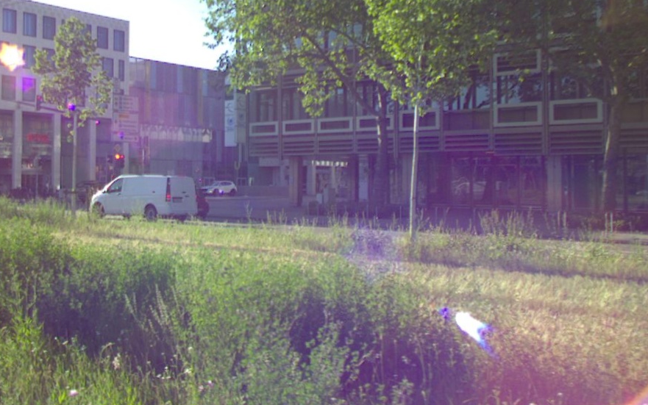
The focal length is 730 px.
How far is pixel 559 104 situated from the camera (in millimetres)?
37420

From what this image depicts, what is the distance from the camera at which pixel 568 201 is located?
4141 cm

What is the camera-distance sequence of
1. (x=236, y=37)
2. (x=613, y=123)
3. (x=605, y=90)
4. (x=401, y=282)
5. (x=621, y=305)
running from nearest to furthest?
(x=621, y=305), (x=401, y=282), (x=613, y=123), (x=605, y=90), (x=236, y=37)

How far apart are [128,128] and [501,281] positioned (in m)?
35.5

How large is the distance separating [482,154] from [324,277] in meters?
31.0

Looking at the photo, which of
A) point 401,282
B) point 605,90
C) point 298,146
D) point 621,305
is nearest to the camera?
point 621,305

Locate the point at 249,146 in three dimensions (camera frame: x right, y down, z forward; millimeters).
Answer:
(-4688, -3404, 46289)

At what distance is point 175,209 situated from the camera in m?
28.5

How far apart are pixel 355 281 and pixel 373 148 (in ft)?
109

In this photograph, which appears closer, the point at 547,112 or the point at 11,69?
the point at 547,112

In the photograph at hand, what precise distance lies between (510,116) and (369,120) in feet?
25.8

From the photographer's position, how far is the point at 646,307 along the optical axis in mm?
7893

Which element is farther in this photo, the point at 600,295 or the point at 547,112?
the point at 547,112

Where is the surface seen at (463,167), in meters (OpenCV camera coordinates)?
(8.43, -2.19, 49.11)

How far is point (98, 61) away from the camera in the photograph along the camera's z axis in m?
20.7

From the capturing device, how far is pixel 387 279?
30.2ft

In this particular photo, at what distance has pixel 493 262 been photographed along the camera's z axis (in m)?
12.7

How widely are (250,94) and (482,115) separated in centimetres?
1443

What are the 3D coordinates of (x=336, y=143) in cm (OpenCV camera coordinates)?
(59, -331, 4328)

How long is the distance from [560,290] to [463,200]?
132 ft

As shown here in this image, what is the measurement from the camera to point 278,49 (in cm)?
3444

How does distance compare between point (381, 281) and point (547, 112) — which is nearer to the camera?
point (381, 281)

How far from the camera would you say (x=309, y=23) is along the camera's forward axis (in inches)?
1291
